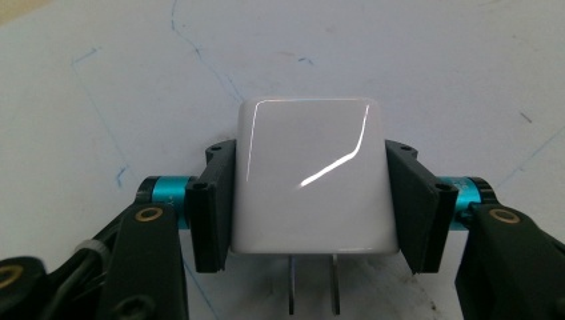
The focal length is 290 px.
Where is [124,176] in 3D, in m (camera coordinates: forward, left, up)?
(0.117, 0.064, -0.007)

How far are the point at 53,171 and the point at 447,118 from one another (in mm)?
165

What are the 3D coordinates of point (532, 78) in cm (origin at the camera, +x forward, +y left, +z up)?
(12.5, -10.9, 3.6)

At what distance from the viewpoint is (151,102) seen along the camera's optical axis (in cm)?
13.0

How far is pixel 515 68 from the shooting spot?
128 mm

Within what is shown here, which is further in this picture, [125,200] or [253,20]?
[253,20]

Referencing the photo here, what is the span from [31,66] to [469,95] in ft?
0.674

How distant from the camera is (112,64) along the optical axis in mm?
139

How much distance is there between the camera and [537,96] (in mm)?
122

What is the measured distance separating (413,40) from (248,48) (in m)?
0.078

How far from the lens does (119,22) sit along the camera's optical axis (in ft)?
0.490

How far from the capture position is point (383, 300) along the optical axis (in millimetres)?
96

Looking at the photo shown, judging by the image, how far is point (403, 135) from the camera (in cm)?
11.8

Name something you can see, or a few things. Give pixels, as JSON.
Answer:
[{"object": "white plug-in charger", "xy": [309, 166]}]

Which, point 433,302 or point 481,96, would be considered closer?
point 433,302

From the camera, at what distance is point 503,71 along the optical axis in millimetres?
127

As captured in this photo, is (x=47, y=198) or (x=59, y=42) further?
(x=59, y=42)

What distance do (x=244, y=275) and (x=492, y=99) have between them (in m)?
0.124
